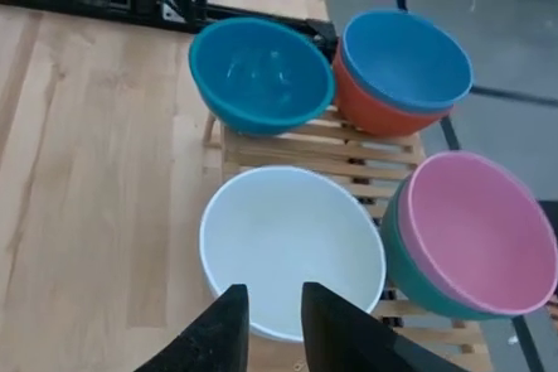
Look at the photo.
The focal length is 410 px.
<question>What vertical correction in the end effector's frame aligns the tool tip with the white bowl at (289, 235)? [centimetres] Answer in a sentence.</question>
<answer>It's 8.0 centimeters down.</answer>
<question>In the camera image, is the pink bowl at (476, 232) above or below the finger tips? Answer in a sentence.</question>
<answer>The pink bowl at (476, 232) appears above the finger tips in the camera image.</answer>
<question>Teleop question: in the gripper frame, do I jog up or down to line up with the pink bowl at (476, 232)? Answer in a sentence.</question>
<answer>It's down in the gripper's frame.</answer>
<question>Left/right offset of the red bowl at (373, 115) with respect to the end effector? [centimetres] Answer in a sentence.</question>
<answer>That's 13.5 centimeters to the right.</answer>
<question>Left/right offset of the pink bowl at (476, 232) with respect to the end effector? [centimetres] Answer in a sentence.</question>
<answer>That's 22.0 centimeters to the right.</answer>
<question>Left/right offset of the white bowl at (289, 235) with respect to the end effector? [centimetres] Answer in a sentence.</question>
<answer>That's 3.6 centimeters to the right.</answer>
